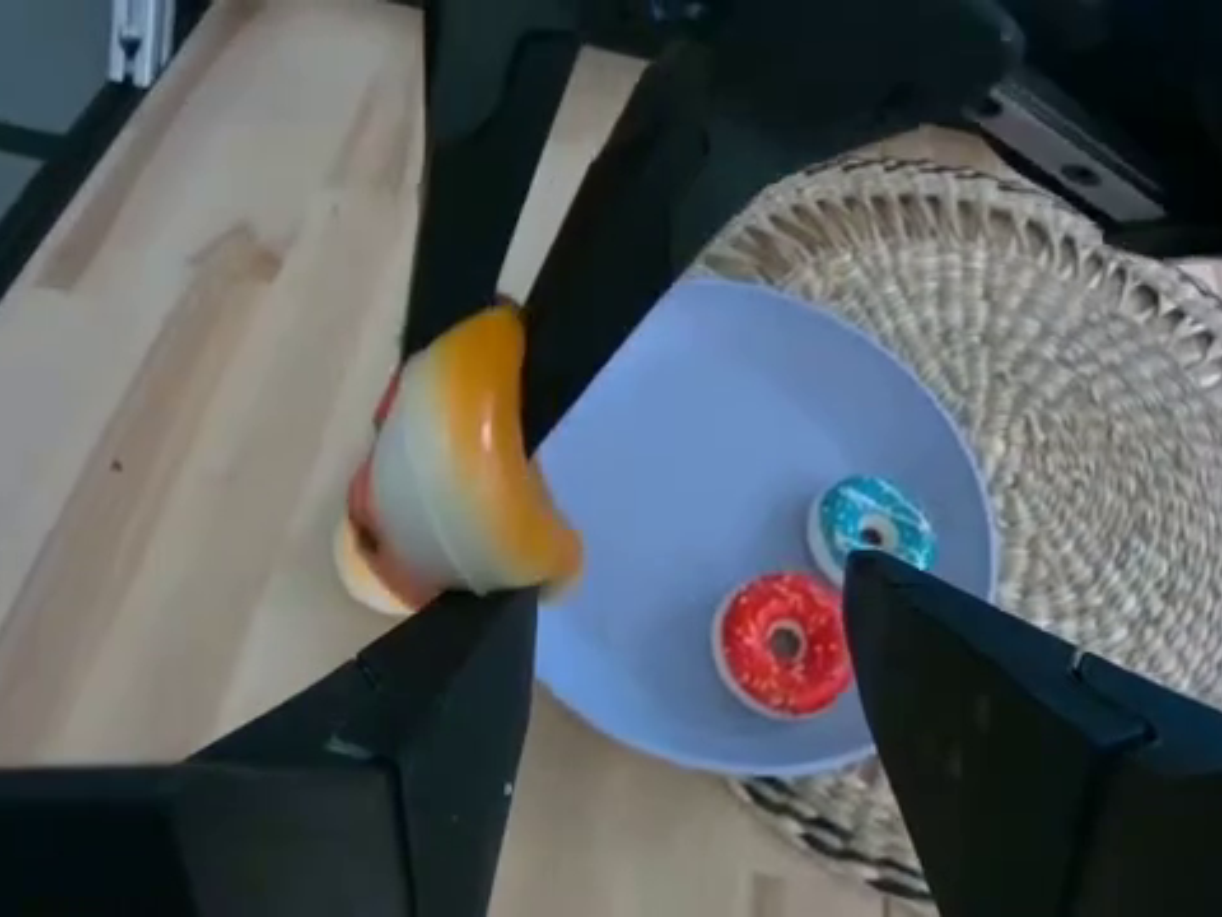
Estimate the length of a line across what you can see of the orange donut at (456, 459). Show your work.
Physical span: about 2.6 cm
Opposite edges: (410, 360), (468, 590)
Span in the image = sqrt((468 - 410)^2 + (590 - 360)^2) = 237 px
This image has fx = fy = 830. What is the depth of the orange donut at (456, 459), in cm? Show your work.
Distance = focal length * physical span / span in the image = 830 * 2.6 / 237 = 9.1 cm
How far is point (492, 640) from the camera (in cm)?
8.1
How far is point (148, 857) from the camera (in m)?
0.033
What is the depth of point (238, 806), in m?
0.038
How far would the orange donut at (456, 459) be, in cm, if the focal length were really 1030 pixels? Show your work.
Distance = focal length * physical span / span in the image = 1030 * 2.6 / 237 = 11.3 cm
